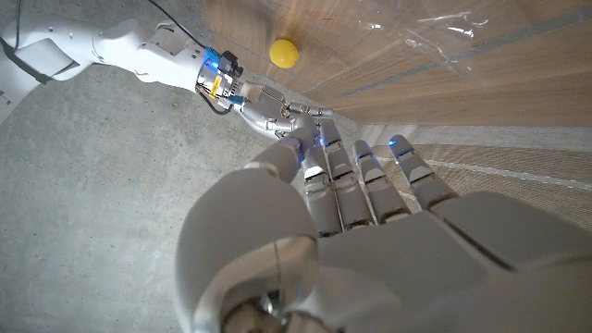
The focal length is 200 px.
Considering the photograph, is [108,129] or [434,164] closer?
[434,164]

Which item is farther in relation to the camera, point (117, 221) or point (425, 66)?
point (117, 221)

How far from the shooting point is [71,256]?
0.977 m

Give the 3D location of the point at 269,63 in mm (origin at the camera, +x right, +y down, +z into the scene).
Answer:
(-94, -357, 703)

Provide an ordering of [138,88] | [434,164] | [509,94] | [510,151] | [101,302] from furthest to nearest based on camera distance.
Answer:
[101,302] > [138,88] > [434,164] > [510,151] > [509,94]

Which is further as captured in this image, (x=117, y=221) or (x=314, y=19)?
(x=117, y=221)

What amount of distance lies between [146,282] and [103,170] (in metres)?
0.572

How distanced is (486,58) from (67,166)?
4.652 feet

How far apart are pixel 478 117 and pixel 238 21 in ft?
1.961

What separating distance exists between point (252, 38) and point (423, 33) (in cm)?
43.3

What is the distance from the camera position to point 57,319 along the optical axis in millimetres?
1026

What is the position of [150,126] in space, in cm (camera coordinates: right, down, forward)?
(-67.3, -21.3, 94.1)

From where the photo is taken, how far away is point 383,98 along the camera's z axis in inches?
22.83

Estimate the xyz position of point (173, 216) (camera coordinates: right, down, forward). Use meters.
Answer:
(-0.636, 0.190, 1.055)

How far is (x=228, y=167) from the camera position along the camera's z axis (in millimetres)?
1068

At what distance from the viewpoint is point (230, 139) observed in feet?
3.413

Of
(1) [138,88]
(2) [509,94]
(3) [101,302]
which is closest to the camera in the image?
(2) [509,94]

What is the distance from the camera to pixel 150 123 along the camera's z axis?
0.938 m

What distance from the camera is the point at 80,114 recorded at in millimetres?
870

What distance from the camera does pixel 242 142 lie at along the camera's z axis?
105.8 cm

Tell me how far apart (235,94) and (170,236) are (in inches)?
39.00

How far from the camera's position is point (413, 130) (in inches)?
26.92

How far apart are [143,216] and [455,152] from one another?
4.239 ft
